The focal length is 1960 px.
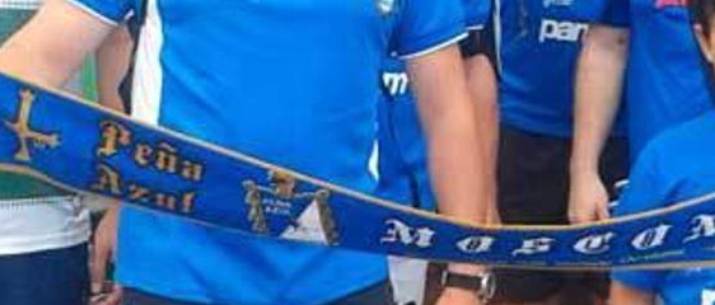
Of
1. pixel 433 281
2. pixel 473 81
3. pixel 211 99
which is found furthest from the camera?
pixel 433 281

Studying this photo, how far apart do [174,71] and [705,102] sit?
4.63 feet

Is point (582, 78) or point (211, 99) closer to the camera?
point (211, 99)

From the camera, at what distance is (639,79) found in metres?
4.34

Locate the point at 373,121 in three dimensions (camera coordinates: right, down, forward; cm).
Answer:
(3, -5, 338)

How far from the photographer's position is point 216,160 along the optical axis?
3176 millimetres

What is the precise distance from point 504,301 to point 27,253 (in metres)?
1.71

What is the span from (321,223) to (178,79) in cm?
33

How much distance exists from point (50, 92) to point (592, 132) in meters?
1.54

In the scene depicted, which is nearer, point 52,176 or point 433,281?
point 52,176

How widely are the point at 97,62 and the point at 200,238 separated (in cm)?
48

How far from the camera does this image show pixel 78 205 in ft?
11.9

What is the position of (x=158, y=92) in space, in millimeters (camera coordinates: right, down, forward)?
(-328, -100, 3261)

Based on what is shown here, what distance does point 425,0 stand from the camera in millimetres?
3405

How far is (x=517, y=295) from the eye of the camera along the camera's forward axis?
193 inches

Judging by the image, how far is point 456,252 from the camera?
341 cm

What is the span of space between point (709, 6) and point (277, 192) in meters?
0.82

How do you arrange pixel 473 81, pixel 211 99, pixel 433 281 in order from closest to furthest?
pixel 211 99
pixel 473 81
pixel 433 281

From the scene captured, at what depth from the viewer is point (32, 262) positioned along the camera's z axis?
11.8 ft

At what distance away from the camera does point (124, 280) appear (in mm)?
3367

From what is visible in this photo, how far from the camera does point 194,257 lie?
3283 millimetres

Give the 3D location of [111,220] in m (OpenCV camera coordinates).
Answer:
(-0.46, 0.13, 3.69)
